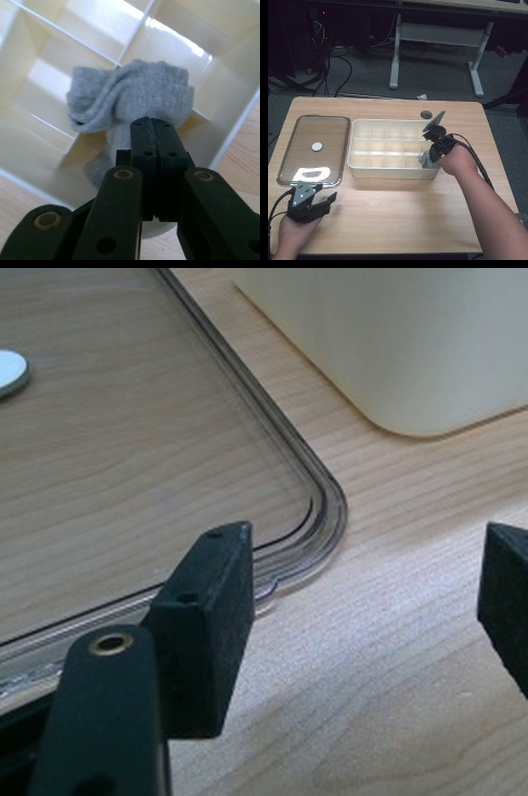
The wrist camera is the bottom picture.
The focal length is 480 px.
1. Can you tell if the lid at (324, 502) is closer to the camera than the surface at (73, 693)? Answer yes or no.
no
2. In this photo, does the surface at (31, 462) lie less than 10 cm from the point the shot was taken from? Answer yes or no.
no
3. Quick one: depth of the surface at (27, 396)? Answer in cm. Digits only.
21.2
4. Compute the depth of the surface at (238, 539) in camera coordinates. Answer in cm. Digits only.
9.2
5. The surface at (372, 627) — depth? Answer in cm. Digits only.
13.3
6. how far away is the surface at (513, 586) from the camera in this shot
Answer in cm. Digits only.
8.2
